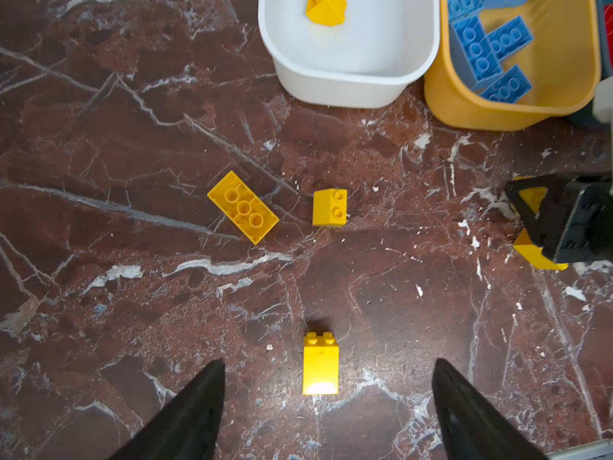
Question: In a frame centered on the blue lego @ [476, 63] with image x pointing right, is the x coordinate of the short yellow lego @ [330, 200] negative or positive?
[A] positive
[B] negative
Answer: B

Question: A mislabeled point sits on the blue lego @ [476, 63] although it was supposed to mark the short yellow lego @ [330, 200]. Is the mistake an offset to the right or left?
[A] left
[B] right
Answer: B

